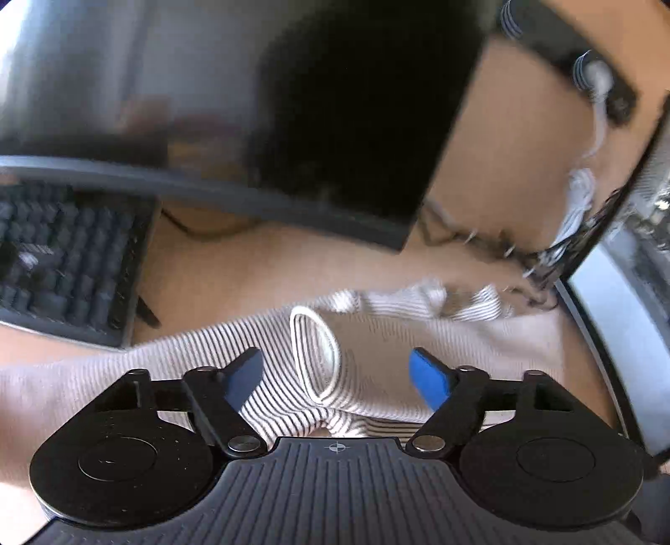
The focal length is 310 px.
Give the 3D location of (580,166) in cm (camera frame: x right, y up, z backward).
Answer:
(37.3, 16.7, -33.5)

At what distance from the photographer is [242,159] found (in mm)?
155

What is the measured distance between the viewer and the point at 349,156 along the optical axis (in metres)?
0.159

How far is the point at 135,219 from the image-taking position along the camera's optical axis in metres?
0.211

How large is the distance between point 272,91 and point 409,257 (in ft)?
0.882

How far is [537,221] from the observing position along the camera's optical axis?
16.18 inches

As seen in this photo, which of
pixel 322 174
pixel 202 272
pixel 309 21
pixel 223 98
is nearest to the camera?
pixel 309 21

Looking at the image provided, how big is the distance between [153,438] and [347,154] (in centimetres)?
15.4

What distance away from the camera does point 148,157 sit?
14.5 cm

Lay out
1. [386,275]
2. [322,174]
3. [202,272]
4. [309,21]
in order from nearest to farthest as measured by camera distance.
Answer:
[309,21]
[322,174]
[202,272]
[386,275]

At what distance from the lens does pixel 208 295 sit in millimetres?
243

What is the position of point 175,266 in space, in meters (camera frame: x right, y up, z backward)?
(-0.141, 0.009, -0.251)

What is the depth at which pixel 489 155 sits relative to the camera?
0.340 meters

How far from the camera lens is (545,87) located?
264mm

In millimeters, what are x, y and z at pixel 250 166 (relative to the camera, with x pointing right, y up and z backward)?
(-46, 61, -159)

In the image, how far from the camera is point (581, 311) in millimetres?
356

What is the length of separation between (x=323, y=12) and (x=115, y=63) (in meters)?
0.112

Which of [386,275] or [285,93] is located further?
[386,275]

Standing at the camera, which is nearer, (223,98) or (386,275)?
(223,98)

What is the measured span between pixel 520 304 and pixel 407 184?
311mm

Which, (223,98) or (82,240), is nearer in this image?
(223,98)

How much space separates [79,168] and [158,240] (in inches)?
5.09

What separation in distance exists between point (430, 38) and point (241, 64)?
9.5 centimetres
